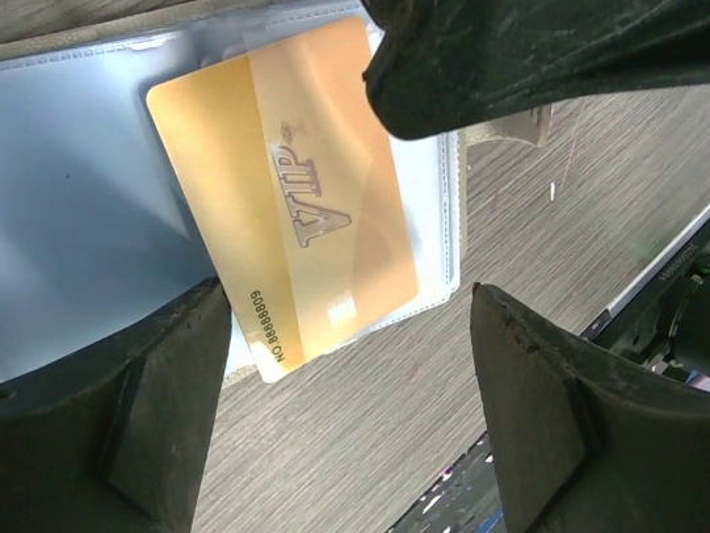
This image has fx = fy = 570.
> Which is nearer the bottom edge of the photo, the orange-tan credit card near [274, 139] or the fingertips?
The fingertips
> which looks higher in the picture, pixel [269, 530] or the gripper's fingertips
The gripper's fingertips
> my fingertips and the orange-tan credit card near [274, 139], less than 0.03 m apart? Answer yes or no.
No
